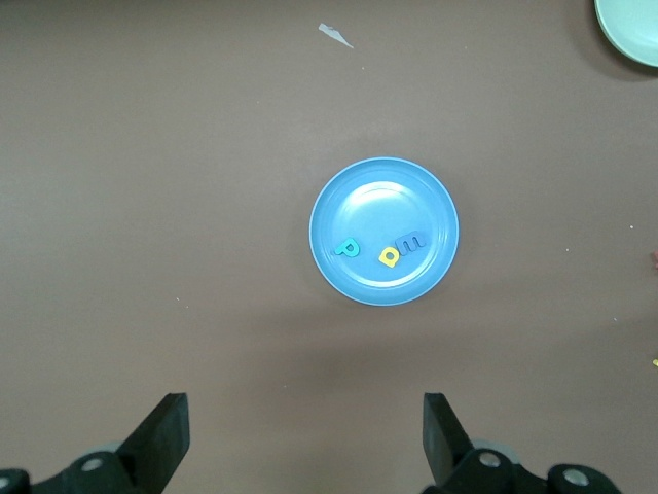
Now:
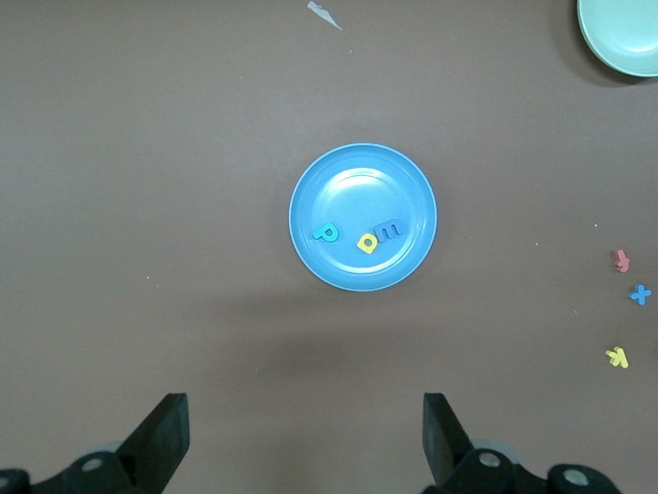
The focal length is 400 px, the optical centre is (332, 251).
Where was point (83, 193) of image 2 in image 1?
[116, 221]
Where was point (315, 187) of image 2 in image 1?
[334, 204]
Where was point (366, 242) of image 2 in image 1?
[388, 255]
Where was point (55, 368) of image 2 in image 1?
[95, 389]
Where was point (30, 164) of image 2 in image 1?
[68, 196]
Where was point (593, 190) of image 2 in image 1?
[626, 191]
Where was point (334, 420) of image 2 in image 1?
[365, 437]
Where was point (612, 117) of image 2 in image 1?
[642, 113]
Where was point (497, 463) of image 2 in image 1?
on the gripper
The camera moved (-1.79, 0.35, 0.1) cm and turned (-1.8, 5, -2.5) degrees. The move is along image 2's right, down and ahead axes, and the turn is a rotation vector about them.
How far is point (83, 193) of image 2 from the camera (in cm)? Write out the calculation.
Match in image 1: (116, 221)
Lens distortion: small
Without the rotation = (116, 221) rotated by (1.8, -5, 2.5) degrees = (70, 196)
Parallax in x = 70 - 83 = -13 px
Pixels from centre = 70 - 332 = -262 px
Depth = (focal length × move right - pixels from centre × move ahead) / parallax = (400 × (-1.79) - (-262) × 0.1) / (-13) = (-716 - (-26.2)) / (-13) = -689.8 / (-13) = 53.1 cm
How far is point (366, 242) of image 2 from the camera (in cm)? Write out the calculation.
Match in image 1: (388, 255)
Lens distortion: small
Without the rotation = (388, 255) rotated by (1.8, -5, 2.5) degrees = (353, 244)
Parallax in x = 353 - 366 = -13 px
Pixels from centre = 353 - 332 = 21 px
Depth = (focal length × move right - pixels from centre × move ahead) / parallax = (400 × (-1.79) - 21 × 0.1) / (-13) = (-716 - 2.1) / (-13) = -718.1 / (-13) = 55.2 cm
